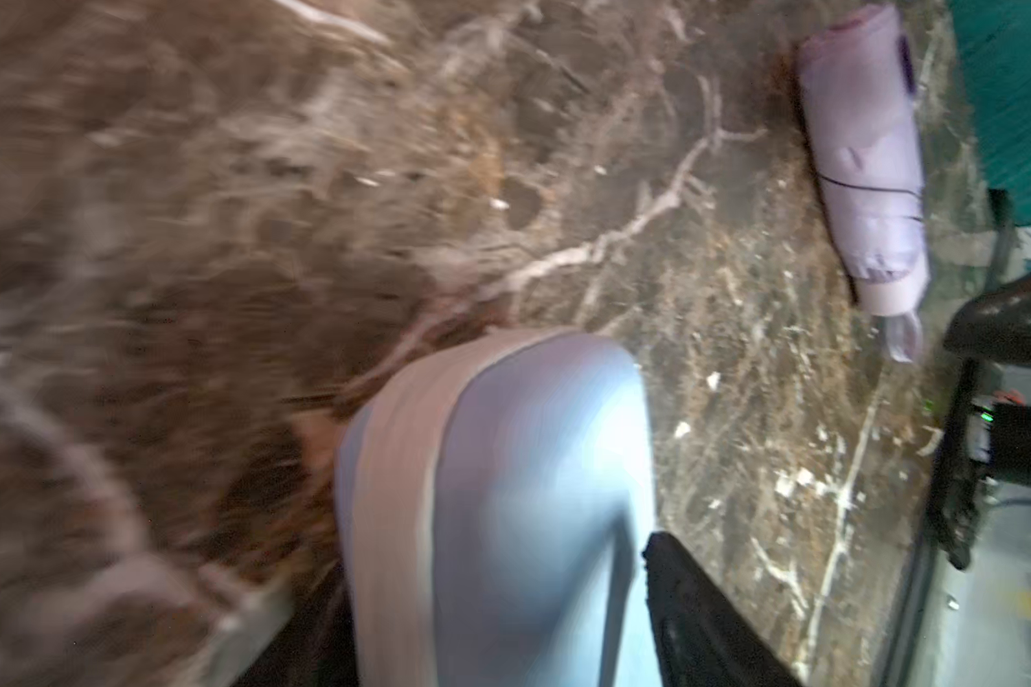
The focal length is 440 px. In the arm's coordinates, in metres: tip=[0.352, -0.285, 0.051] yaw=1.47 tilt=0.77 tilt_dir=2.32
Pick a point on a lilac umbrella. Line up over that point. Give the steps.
Lilac umbrella: pixel (860, 158)
Going straight down, the gripper lands at: (509, 553)
Error right in the picture ≈ 0.223 m
Error up in the picture ≈ 0.134 m
Picture right, in the arm's axes = (cos(yaw), sin(yaw)) = (cos(1.47), sin(1.47)) = (0.101, 0.995)
Picture up, in the arm's axes = (-sin(yaw), cos(yaw)) = (-0.995, 0.101)
Move = error right × picture right + error up × picture up = 0.223 × (0.101, 0.995) + 0.134 × (-0.995, 0.101) = (-0.111, 0.235) m
Target = tip + move = (0.352, -0.285) + (-0.111, 0.235) = (0.241, -0.050) m
Distance to move = √((-0.111)² + 0.235²) = 0.260 m
Already lined up (within 0.02 m)? 0.260 ≥ 0.02, so no
